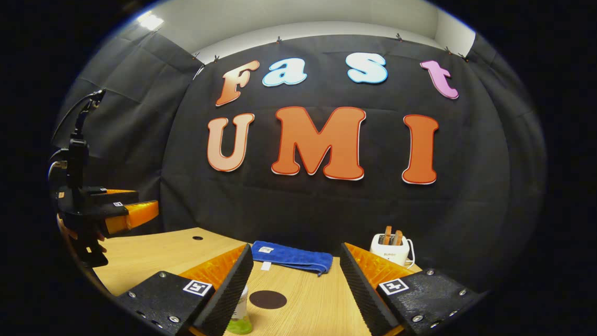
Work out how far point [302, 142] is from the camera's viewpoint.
~64.2 cm.
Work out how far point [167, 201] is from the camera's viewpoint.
~78.1 cm.
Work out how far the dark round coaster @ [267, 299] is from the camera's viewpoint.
~30.6 cm.
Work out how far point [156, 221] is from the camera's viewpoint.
~69.3 cm.
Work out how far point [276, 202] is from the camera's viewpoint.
~66.1 cm.
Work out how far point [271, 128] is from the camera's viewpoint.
~69.0 cm.
